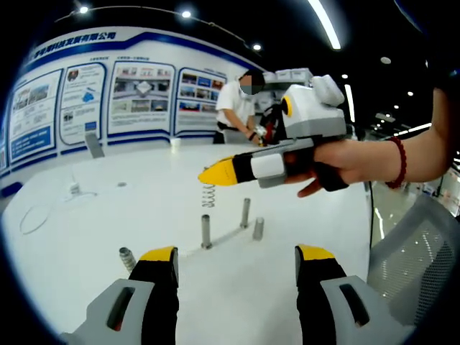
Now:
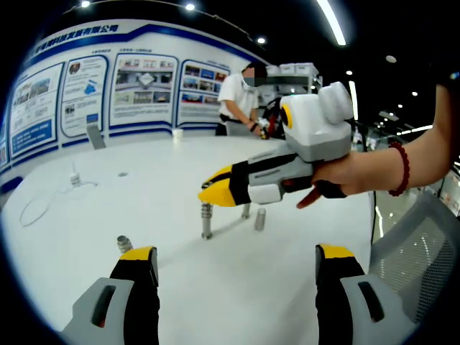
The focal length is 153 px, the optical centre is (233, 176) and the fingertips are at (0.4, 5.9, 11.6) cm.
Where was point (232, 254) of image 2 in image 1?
[231, 263]
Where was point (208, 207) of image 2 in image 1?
[207, 218]
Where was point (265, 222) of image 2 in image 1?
[263, 231]
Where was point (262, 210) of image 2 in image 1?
[260, 219]
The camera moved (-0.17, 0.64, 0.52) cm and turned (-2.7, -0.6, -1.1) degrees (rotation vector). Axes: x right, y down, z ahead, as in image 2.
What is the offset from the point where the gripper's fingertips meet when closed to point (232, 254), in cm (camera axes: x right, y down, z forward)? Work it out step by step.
Same point in image 1: (231, 263)
Lens distortion: too large to triangulate
Depth by eye ≈ 19.2 cm
Right of the camera ≈ -0.2 cm
Down from the camera ≈ 10.8 cm
Offset = (right, down, depth) - fingertips = (-0.2, 10.8, 19.2) - (0.4, 5.9, 11.6) = (-0.6, 4.9, 7.6) cm
Between the fingers? no
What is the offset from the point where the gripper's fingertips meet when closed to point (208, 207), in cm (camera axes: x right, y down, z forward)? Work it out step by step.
Same point in image 1: (207, 218)
Lens distortion: small
Without the rotation = (207, 218) rotated by (2.7, 0.6, 1.1) degrees = (208, 210)
Shift in y = 210 - 207 = 3 px, too small to triangulate
Depth by eye ≈ 19.8 cm
Right of the camera = (x - centre x) · depth / focal length = (208 - 233) · 19.8 / 153 = -3.2 cm
Down from the camera = (y - centre y) · depth / focal length = (207 - 176) · 19.8 / 153 = 4.0 cm
Offset = (right, down, depth) - fingertips = (-3.2, 4.0, 19.8) - (0.4, 5.9, 11.6) = (-3.6, -1.9, 8.2) cm
Between the fingers? no
